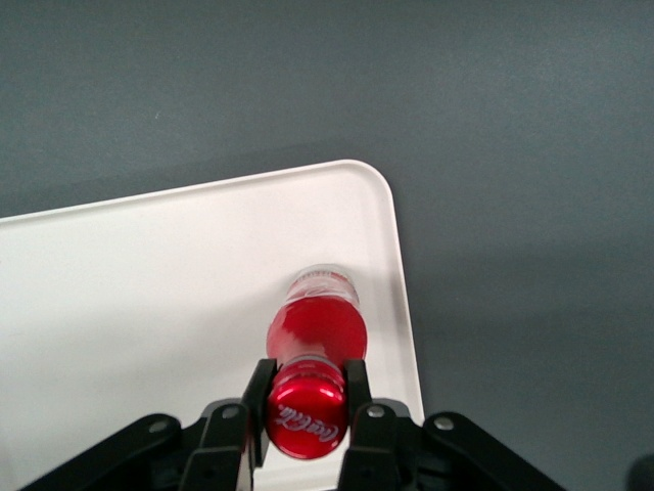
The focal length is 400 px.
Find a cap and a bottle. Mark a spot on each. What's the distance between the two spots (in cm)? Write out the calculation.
Cap: at (308, 408), depth ≈ 11.9 cm
Bottle: at (317, 331), depth ≈ 15.9 cm
Gap across the image ≈ 1.5 cm
Depth gap = 15.9 − 11.9 = 4.0 cm
Straight-line distance = √(gap across the image² + depth gap²) = √(1.5² + 4.0²) = 4.3 cm
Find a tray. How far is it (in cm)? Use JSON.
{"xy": [141, 301], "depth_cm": 28.5}
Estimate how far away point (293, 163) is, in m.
0.274
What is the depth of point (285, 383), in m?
0.121
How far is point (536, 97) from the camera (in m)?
0.270
